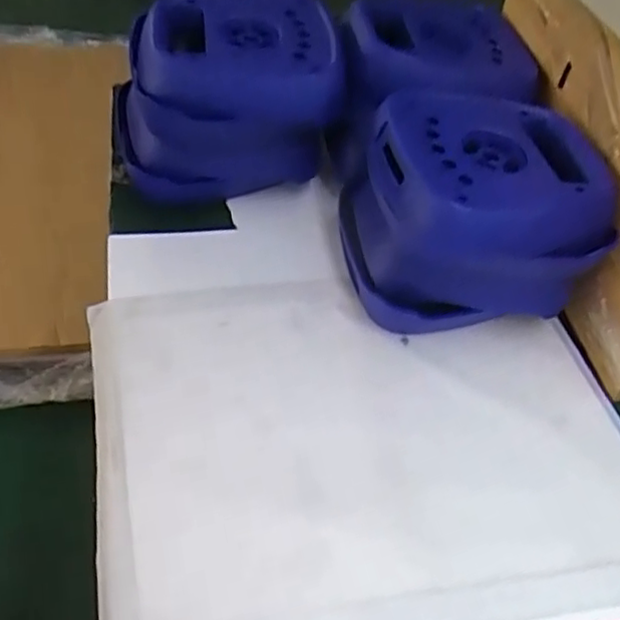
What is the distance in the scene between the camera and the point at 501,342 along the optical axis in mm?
559

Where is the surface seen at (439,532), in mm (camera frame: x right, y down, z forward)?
(86, 148, 450)

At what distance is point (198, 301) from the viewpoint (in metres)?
0.563

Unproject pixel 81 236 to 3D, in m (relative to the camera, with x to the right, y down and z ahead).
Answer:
(-0.506, -0.164, 1.472)

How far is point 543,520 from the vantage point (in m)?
0.467

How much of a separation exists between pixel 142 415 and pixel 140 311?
0.342 feet

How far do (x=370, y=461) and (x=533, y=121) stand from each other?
316 mm

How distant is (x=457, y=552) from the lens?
444mm

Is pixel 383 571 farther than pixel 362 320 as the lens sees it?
No

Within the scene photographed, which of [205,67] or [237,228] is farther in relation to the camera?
[237,228]

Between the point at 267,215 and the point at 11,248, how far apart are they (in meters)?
1.084

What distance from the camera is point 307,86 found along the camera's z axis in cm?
57.5

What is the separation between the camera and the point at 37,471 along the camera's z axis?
4.149 ft

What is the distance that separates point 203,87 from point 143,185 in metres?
0.114

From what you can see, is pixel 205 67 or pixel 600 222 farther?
pixel 205 67

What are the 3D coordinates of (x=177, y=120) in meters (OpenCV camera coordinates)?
(-0.112, -0.160, 0.563)

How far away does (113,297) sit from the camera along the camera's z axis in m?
0.559

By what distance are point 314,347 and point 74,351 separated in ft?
2.819

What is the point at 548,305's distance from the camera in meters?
0.556

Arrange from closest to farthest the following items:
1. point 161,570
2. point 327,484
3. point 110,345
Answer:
point 161,570 < point 327,484 < point 110,345

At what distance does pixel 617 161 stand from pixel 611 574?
0.305 m

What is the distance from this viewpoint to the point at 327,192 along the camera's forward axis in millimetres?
651

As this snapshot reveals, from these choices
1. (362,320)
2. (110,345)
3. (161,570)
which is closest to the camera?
(161,570)
